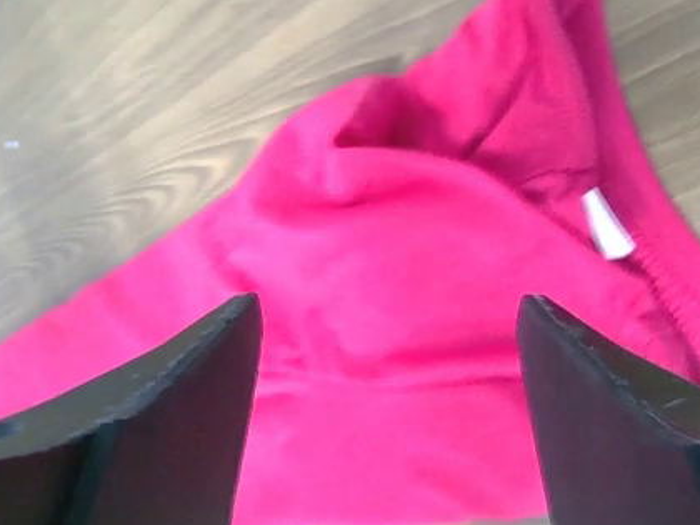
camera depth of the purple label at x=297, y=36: Not in view.
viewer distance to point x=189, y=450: 10.3 cm.
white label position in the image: x=605, y=225
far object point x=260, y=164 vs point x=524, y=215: Point x=260, y=164.
